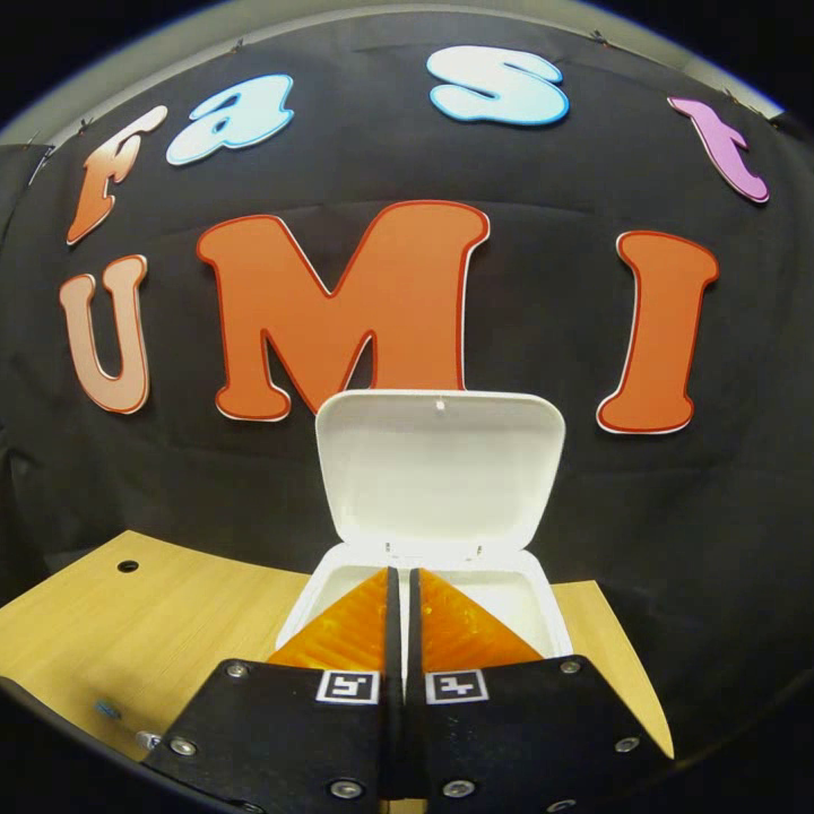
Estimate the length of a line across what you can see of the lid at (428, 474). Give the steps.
Real span ≈ 19.4 cm
Opposite edges: (322, 474), (554, 474)
Apparent span = 554 - 322 = 232 px
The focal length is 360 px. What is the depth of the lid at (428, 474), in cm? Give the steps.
Distance from the camera = focal length * real span / apparent span = 360 * 19.4 / 232 = 30.1 cm
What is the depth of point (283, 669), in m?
0.07
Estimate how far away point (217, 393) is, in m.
0.45
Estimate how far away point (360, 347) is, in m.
0.39
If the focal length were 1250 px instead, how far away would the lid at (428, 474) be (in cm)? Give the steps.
Distance from the camera = focal length * real span / apparent span = 1250 * 19.4 / 232 = 104.5 cm
